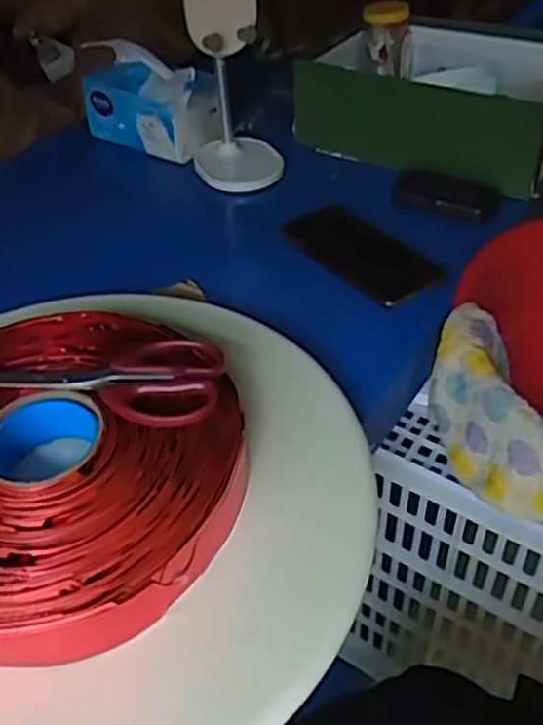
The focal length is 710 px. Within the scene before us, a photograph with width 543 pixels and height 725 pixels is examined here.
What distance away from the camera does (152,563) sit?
393mm

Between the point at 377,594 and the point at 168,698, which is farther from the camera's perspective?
the point at 377,594

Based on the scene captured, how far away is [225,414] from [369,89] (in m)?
0.484

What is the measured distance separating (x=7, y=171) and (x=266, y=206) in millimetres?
489

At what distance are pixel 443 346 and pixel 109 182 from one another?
20.64 inches

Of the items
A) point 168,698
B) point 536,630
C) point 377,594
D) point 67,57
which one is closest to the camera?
point 168,698

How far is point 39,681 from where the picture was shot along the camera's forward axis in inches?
15.28

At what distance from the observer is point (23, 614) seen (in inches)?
14.68

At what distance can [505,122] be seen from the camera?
765mm

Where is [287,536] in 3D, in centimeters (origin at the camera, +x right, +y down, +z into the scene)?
(1.0, 10.9, 45.9)

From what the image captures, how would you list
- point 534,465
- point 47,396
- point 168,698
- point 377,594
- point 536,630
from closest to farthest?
point 168,698, point 47,396, point 534,465, point 536,630, point 377,594

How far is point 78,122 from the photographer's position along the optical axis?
1.053 metres

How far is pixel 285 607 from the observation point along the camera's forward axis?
42.6cm

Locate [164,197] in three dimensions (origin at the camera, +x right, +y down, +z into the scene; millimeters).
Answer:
(-131, -202, 859)

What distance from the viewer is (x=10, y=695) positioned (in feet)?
1.259

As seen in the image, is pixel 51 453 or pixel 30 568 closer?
pixel 30 568

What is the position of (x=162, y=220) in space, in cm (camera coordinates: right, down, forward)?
(-13.2, -17.2, 84.7)

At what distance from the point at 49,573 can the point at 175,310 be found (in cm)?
28.0

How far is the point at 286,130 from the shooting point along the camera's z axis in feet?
2.946

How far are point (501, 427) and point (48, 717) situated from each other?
37.0cm

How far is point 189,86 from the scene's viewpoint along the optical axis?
846 mm

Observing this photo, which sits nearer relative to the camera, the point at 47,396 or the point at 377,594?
the point at 47,396

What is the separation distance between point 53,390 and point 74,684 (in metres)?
0.187
